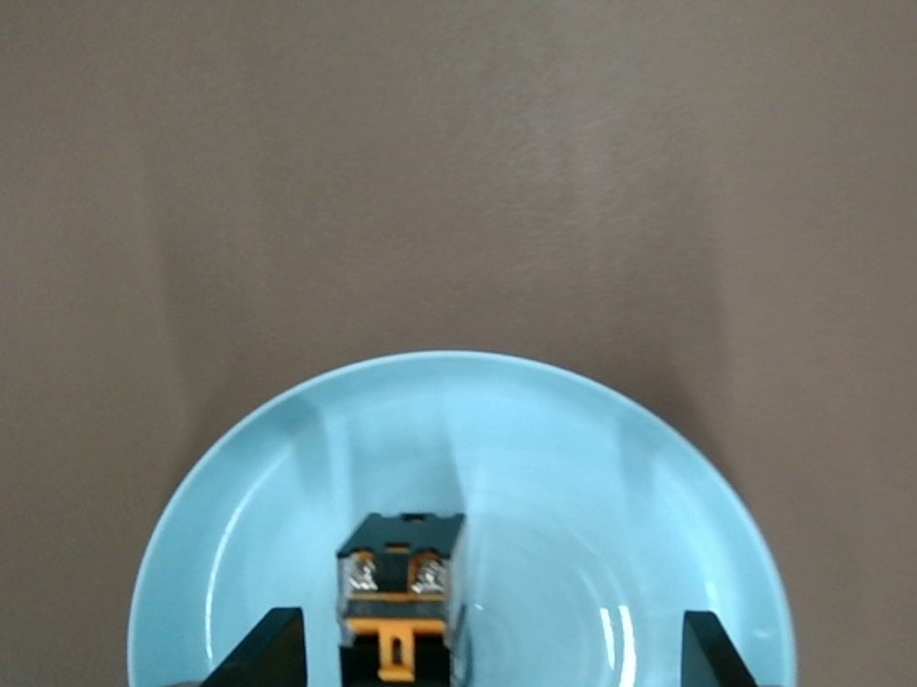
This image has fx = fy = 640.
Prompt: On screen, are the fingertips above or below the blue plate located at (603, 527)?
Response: In the image, the fingertips are below the blue plate located at (603, 527).

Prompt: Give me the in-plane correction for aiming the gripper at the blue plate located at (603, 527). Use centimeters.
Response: Adjust 3.1 centimeters right and 2.4 centimeters up.

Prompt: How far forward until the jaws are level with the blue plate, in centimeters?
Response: 2.6 centimeters or so.

